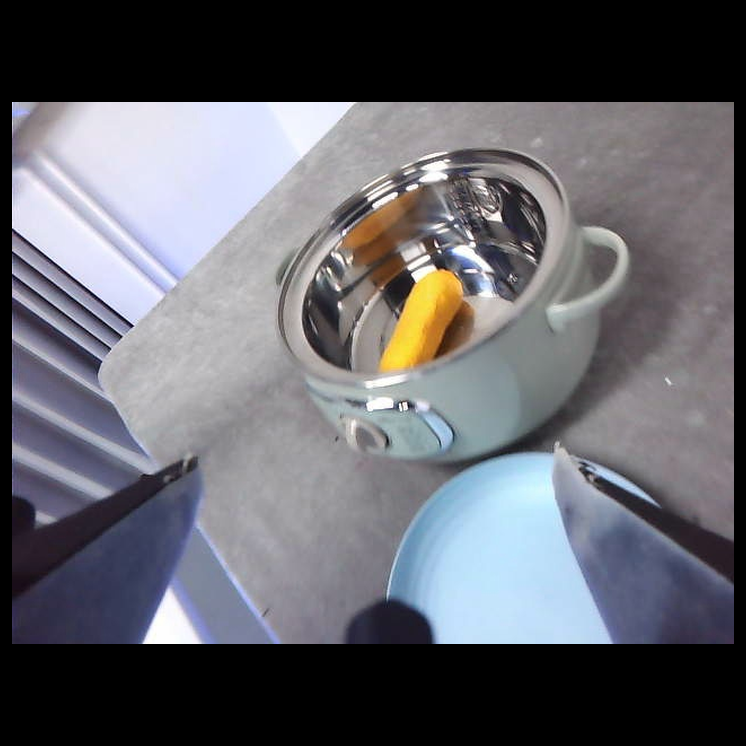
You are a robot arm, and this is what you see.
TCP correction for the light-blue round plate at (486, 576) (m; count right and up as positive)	[0.073, -0.190]
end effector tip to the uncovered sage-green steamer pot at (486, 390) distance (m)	0.209
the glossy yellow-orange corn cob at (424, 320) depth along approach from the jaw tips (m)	0.287
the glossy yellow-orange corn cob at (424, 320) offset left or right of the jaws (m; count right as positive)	0.035
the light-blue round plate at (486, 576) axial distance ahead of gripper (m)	0.165
